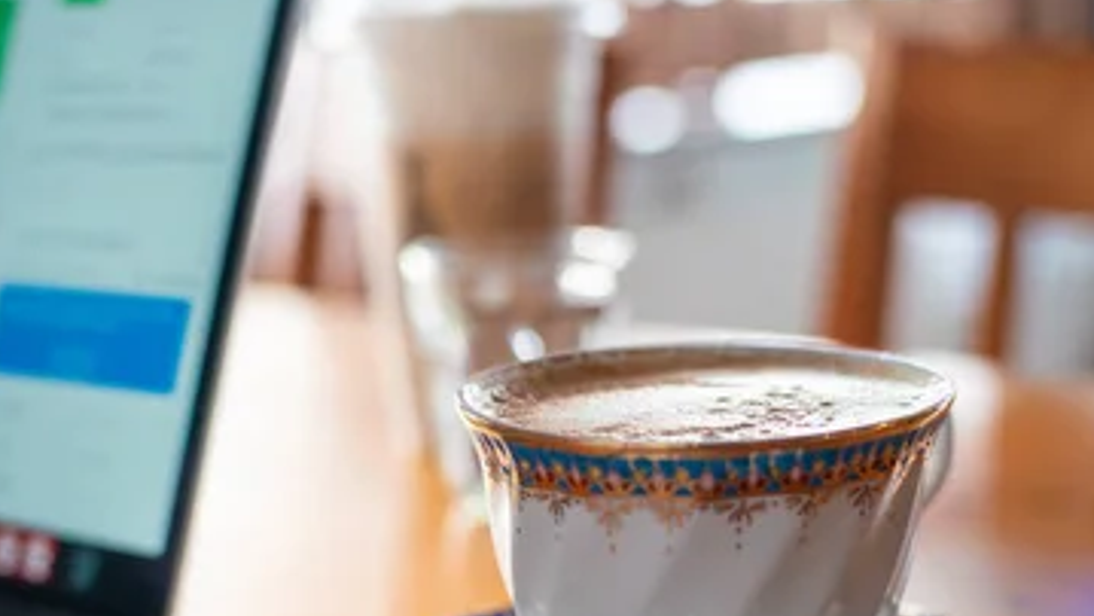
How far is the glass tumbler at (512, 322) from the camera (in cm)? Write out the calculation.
Edges: (482, 239), (482, 513)
Physical size ≈ 12.1 cm
Apparent size = 513 - 239 = 274 px
Focal length ≈ 1810 px
Distance = focal length * physical size / apparent size = 1810 * 12.1 / 274 = 79.9 cm
